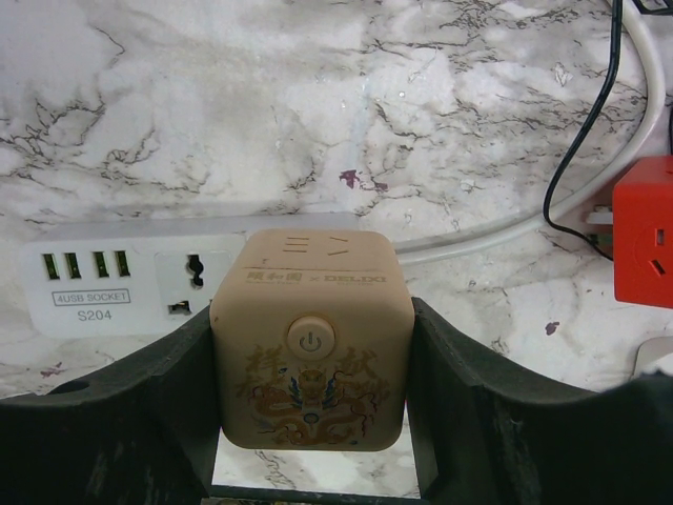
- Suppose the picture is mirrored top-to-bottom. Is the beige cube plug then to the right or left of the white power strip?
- right
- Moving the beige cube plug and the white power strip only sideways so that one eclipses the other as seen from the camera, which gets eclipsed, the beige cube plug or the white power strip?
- the white power strip
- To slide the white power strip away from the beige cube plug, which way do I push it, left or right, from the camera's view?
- left
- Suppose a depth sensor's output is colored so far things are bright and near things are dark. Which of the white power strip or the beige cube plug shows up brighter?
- the white power strip
